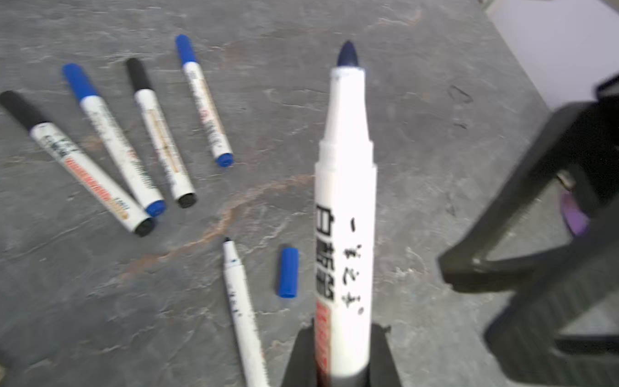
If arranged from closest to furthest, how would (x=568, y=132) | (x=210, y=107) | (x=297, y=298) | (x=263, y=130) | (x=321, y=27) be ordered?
(x=568, y=132) → (x=297, y=298) → (x=210, y=107) → (x=263, y=130) → (x=321, y=27)

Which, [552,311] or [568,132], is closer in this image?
[552,311]

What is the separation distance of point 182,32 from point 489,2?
0.688 m

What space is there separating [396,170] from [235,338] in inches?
8.66

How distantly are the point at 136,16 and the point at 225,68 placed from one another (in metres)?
0.096

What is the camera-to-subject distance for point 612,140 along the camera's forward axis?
0.101 m

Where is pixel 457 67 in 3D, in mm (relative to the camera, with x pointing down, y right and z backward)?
(-194, 244, -478)

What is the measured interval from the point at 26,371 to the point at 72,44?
0.234 m

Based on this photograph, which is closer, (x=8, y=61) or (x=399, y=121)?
(x=8, y=61)

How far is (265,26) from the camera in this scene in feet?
1.202

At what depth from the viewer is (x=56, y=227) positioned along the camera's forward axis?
0.219 metres

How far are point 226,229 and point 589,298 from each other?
225mm

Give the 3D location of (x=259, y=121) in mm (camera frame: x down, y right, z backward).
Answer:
(-67, -48, -306)

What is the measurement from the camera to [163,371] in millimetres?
206

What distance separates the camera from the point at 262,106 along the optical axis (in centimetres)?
31.5

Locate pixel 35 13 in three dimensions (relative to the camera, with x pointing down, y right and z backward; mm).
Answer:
(-146, -236, -277)

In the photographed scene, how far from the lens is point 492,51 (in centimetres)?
54.9

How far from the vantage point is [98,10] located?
0.299 m

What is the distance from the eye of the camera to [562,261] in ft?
0.238

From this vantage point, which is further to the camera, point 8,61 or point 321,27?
point 321,27

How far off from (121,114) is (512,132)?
50.6cm

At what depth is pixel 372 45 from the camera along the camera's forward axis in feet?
1.391

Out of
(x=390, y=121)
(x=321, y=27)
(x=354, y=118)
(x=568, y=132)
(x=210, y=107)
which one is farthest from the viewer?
(x=321, y=27)
